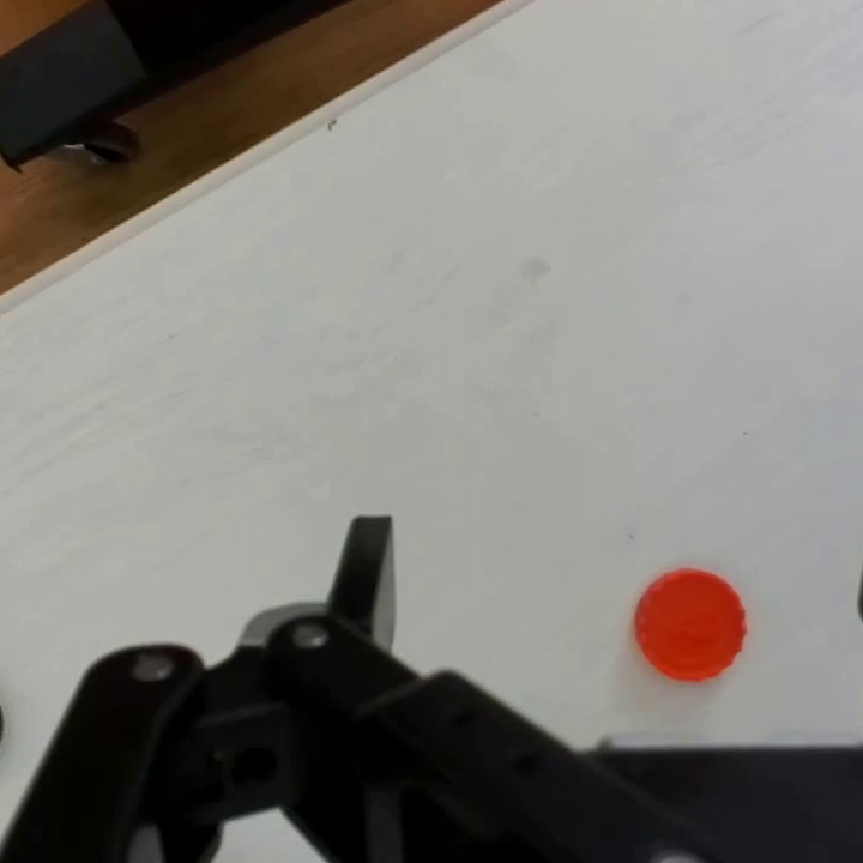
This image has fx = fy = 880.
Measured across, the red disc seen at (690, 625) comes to 34mm.
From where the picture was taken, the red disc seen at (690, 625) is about 254mm away.
